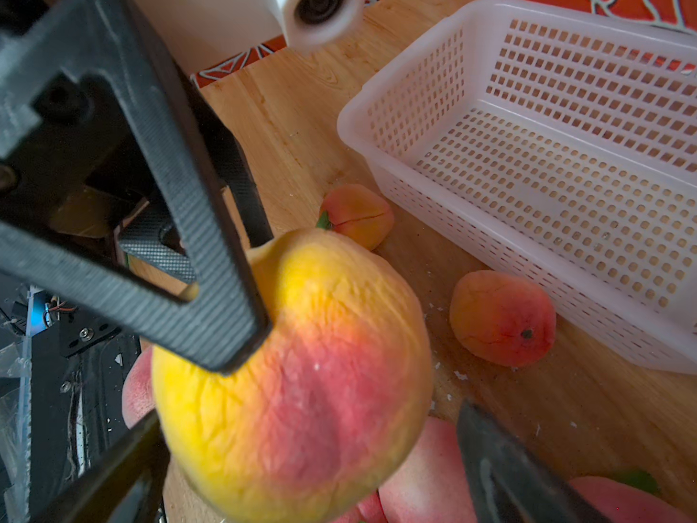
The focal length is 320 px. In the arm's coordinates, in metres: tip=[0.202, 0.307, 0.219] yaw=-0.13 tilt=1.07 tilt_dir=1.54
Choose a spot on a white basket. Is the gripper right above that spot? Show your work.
White basket: at (578, 140)
Going straight down, the gripper lands at: (317, 423)
Error right in the image ≈ 0.268 m
Error up in the image ≈ 0.285 m
Image right, in the arm's axes = (cos(yaw), sin(yaw)) = (cos(-0.13), sin(-0.13)) = (0.992, -0.130)
Image up, in the arm's axes = (-sin(yaw), cos(yaw)) = (0.130, 0.992)
Move = error right × image right + error up × image up = 0.268 × (0.992, -0.130) + 0.285 × (0.130, 0.992) = (0.303, 0.248) m
New position = tip + move = (0.202, 0.307) + (0.303, 0.248) = (0.505, 0.555) m
Distance to move = √(0.303² + 0.248²) = 0.392 m
Lined up (within 0.02 m)? 0.392 ≥ 0.02, so no
